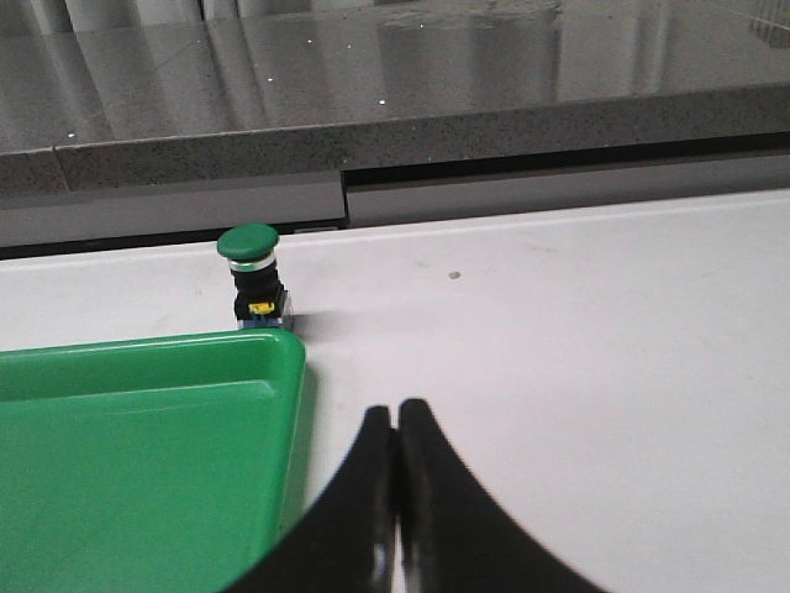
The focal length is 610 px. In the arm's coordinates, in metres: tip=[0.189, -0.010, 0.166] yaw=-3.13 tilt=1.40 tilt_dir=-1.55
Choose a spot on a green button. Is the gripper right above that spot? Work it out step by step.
Green button: at (248, 241)
Where the gripper would land: below the image
Offset right in the image ≈ -0.099 m
Offset up in the image ≈ 0.251 m
Image right, in the arm's axes = (cos(yaw), sin(yaw)) = (cos(-3.13), sin(-3.13)) = (-1.000, -0.012)
Image up, in the arm's axes = (-sin(yaw), cos(yaw)) = (0.012, -1.000)
Move = offset right × image right + offset up × image up = -0.099 × (-1.000, -0.012) + 0.251 × (0.012, -1.000) = (0.102, -0.250) m
New position = tip + move = (0.189, -0.010) + (0.102, -0.250) = (0.291, -0.260) m
Distance to move = √(0.102² + (-0.250)²) = 0.270 m
Lined up (within 0.02 m)? 0.270 ≥ 0.02, so no
